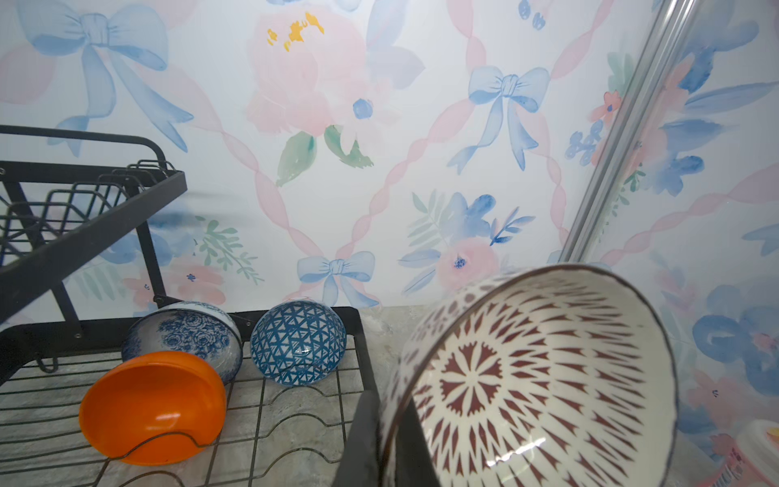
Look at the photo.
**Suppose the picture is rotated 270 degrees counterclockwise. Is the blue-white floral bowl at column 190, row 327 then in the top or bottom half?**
top

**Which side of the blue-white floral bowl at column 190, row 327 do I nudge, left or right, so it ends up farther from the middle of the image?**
right

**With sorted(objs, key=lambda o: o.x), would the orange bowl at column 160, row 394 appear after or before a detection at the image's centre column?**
before

